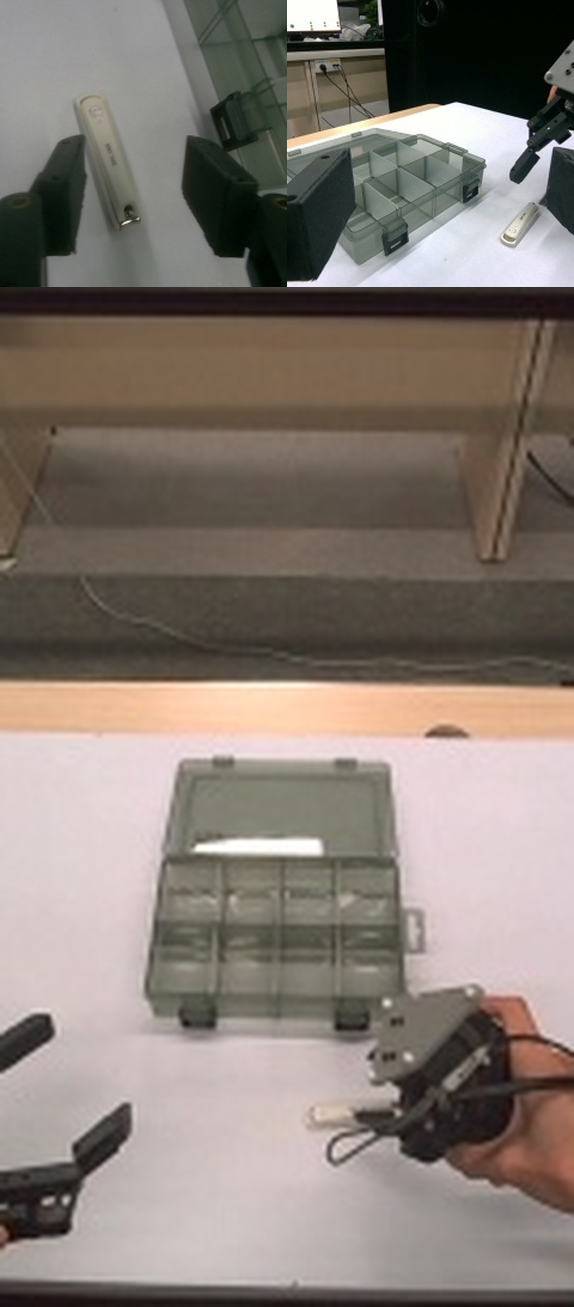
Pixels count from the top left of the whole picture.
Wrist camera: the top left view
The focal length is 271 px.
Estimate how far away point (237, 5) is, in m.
0.13
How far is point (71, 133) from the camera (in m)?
0.14
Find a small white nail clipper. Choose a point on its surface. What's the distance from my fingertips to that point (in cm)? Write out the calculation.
Where the fingertips would meet: pixel (131, 153), depth: about 11.2 cm
Small white nail clipper: pixel (108, 157), depth: about 13.6 cm
Ahead = object depth - fingertip depth = 13.6 - 11.2 = 2.4 cm
Right of the fingertips: about -1.0 cm
Down from the fingertips: about 0.3 cm
Straight-line distance = sqrt(ahead^2 + right^2 + down^2) = sqrt(2.4^2 + (-1.0)^2 + 0.3^2) = 2.6 cm
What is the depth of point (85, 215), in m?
0.13
